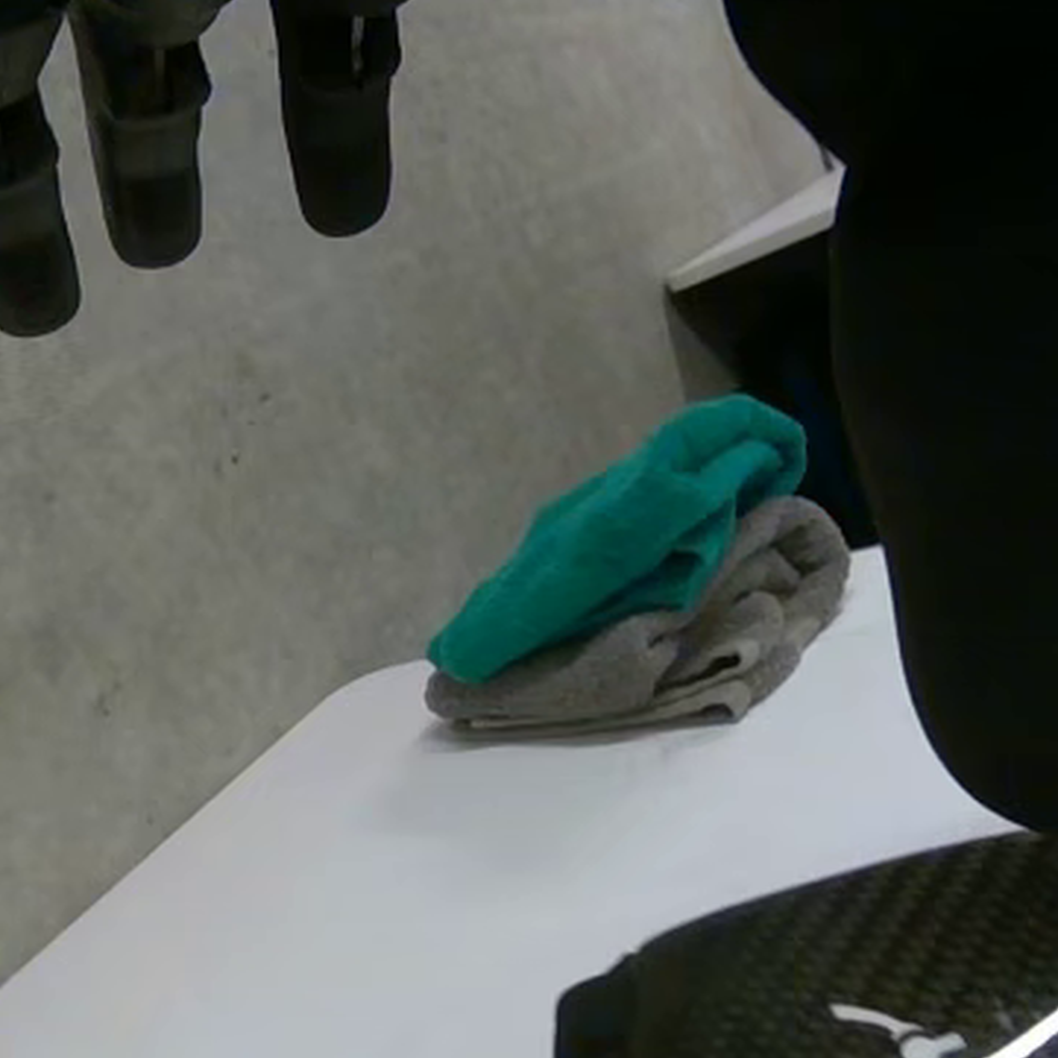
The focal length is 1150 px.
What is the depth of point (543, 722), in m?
0.657
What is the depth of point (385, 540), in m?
1.074
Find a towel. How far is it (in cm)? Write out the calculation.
Pixel: (628, 543)
Opposite edges: (448, 672), (800, 435)
Size in the image = √((800 − 448)² + (672 − 435)²) = 424 px
Actual size ≈ 23.0 cm
Distance from the camera = focal length × actual size ÷ size in the image = 1150 × 23.0 ÷ 424 = 62.4 cm
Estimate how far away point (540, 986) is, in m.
0.443
